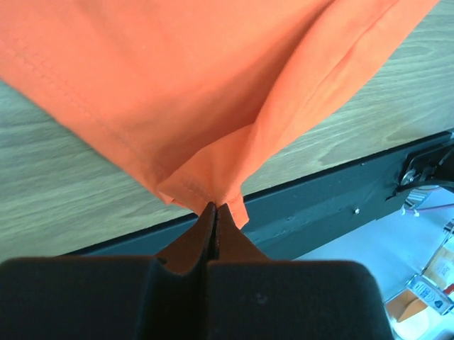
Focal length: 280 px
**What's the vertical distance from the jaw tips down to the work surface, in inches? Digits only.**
2.4

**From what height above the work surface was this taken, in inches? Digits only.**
6.3

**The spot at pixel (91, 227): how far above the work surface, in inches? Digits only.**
0.0

